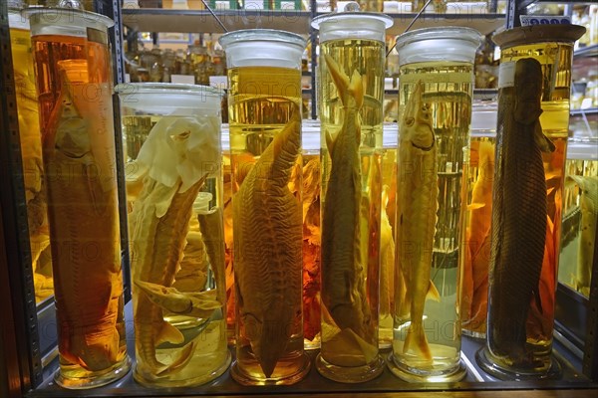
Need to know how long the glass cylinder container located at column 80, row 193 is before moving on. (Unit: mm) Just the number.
597

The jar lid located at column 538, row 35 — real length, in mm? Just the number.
146

